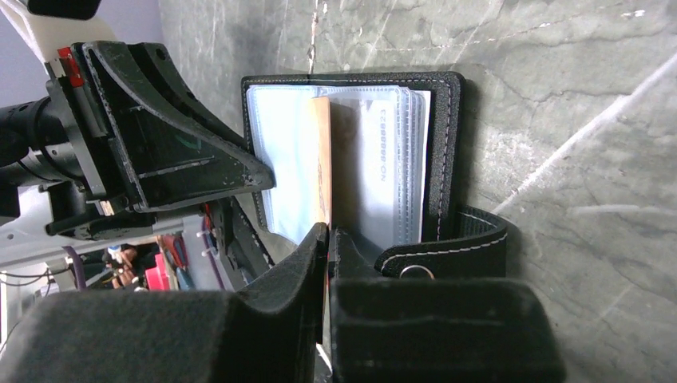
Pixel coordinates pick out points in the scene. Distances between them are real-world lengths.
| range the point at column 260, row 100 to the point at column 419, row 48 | 116 mm. |
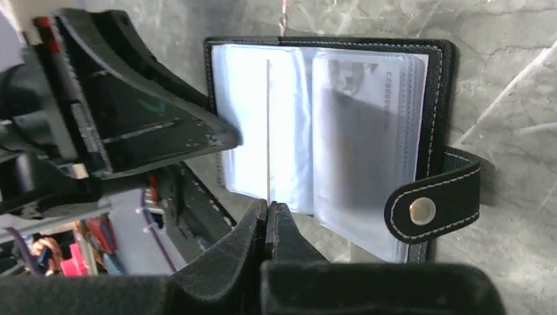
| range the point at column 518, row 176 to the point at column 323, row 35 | 112 mm. |
